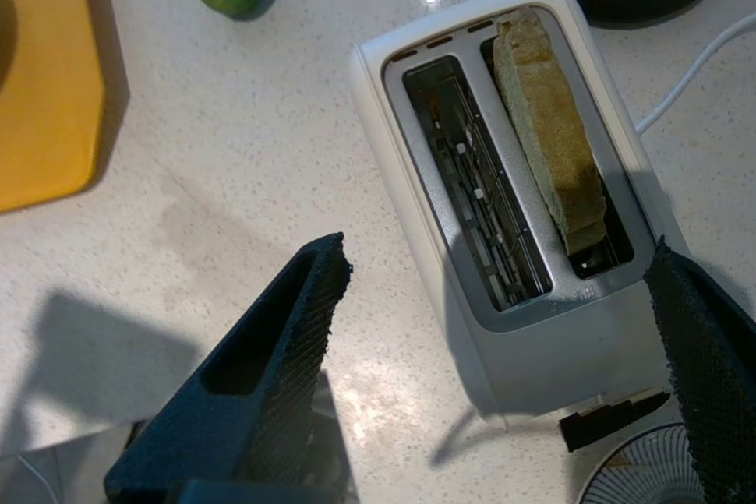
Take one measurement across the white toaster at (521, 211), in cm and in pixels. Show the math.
True size: about 12.4 cm
Edges: (411, 253), (649, 163)
Apparent size = sqrt((649 - 411)^2 + (253 - 163)^2) = 254 px
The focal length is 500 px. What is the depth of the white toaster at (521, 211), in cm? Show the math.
Depth = focal length * true size / apparent size = 500 * 12.4 / 254 = 24.4 cm
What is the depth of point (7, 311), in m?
0.406
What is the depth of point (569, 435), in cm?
24.7
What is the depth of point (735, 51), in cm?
42.6
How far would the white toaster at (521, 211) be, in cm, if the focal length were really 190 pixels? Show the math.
Depth = focal length * true size / apparent size = 190 * 12.4 / 254 = 9.3 cm
